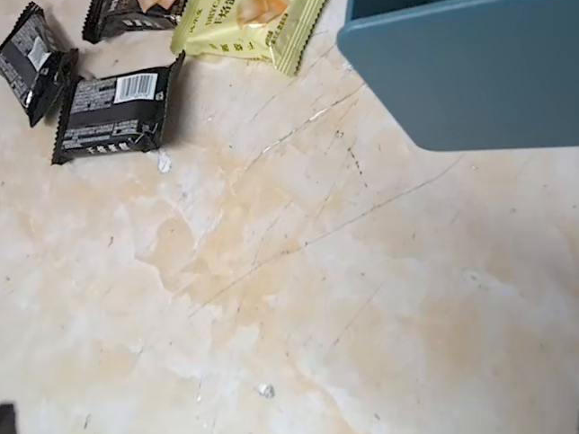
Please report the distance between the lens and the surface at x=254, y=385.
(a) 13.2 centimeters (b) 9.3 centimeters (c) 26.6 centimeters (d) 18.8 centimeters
c
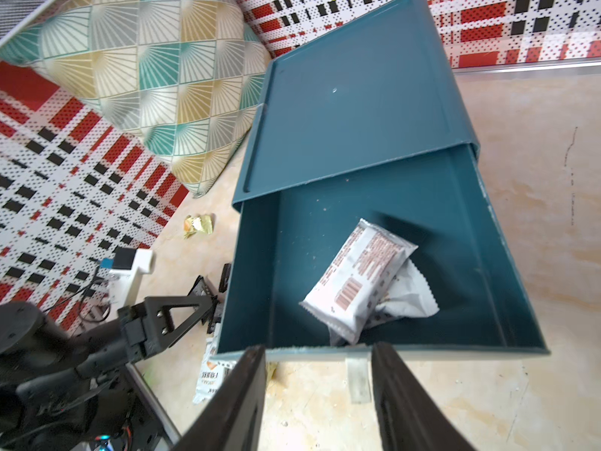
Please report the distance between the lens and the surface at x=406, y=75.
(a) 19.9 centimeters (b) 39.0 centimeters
a
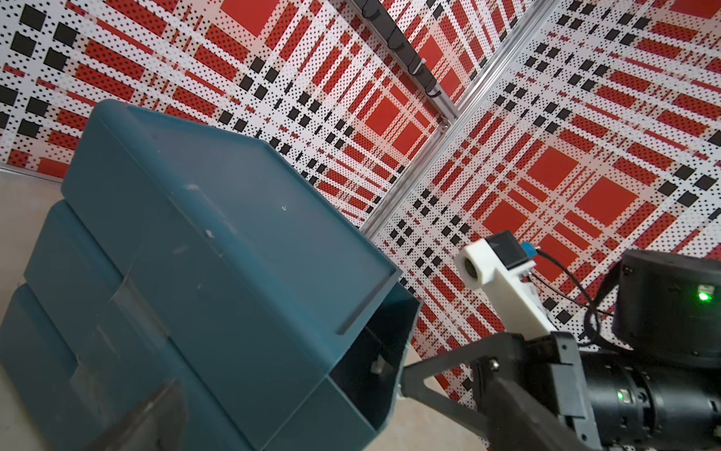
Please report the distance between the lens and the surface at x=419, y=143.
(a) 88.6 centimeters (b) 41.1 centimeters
a
